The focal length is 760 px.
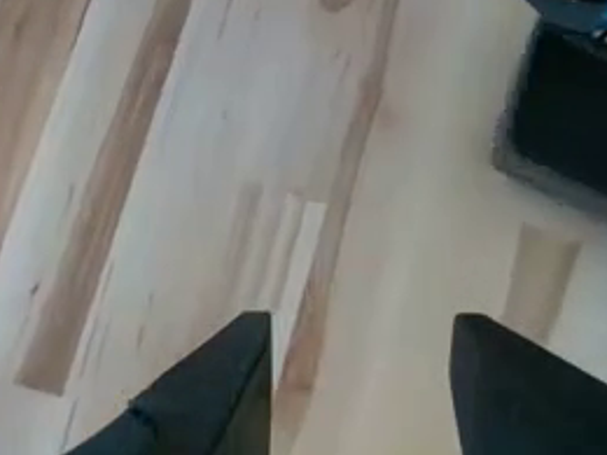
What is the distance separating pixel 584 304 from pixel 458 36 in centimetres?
14.7

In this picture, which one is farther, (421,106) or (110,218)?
(421,106)

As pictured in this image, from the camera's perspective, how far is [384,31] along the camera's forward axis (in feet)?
1.223

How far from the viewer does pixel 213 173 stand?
1.148 ft

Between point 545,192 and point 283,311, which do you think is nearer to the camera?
point 283,311

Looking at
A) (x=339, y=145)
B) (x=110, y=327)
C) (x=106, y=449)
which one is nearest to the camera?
(x=106, y=449)

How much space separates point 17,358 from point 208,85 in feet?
0.490

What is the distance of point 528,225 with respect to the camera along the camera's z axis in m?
0.369

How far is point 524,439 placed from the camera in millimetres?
80

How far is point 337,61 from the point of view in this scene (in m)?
0.367

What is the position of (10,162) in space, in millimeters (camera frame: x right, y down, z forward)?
(-131, -29, 337)

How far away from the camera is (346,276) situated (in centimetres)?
35.3

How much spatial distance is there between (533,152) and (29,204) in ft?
0.779

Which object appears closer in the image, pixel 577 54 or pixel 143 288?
pixel 143 288

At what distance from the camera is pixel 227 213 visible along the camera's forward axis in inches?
13.73

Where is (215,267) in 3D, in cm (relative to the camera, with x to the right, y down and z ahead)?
(-4.0, 1.8, 34.4)

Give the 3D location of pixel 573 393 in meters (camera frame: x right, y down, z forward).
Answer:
(0.028, 0.017, 0.078)

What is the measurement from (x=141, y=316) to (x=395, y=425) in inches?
4.94

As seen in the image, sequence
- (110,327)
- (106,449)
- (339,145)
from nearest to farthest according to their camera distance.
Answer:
(106,449)
(110,327)
(339,145)

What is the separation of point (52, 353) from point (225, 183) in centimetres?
10.7

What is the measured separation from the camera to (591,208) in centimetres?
37.4

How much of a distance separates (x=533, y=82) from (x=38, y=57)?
23.7 centimetres

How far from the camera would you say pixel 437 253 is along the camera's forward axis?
1.183ft
